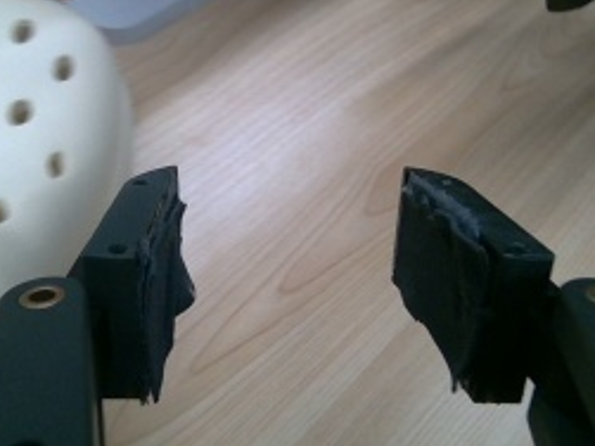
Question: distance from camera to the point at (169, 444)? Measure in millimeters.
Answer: It's about 186 mm away.

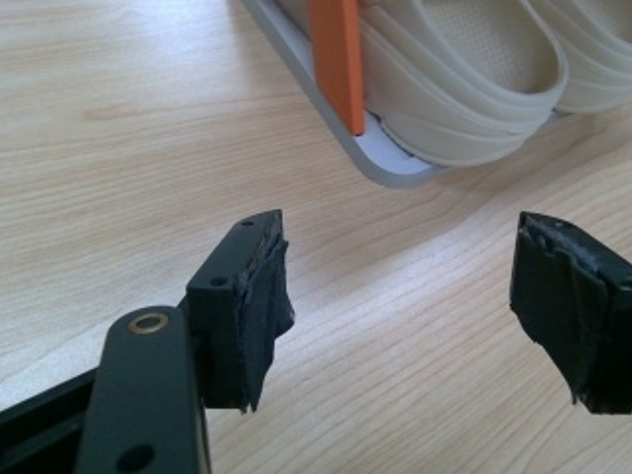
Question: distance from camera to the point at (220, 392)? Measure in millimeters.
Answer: It's about 78 mm away.

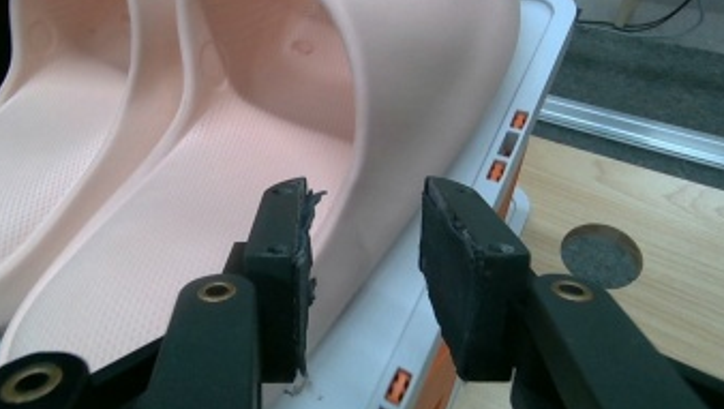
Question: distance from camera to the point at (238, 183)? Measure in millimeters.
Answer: It's about 168 mm away.

